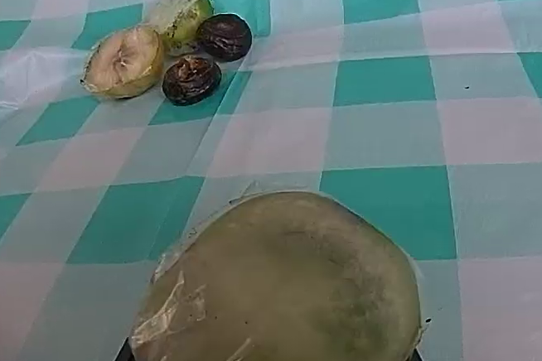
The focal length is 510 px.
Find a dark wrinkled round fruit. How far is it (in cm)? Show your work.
Location: (192, 76)
Edge pixels: (164, 94), (216, 63)
Apparent span = sqrt((216 - 164)^2 + (94 - 63)^2) = 61 px
Actual span: about 3.8 cm
Depth = focal length * actual span / apparent span = 510 * 3.8 / 61 = 31.8 cm
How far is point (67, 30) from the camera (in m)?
0.407
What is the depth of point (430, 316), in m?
0.164
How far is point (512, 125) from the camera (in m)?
0.229
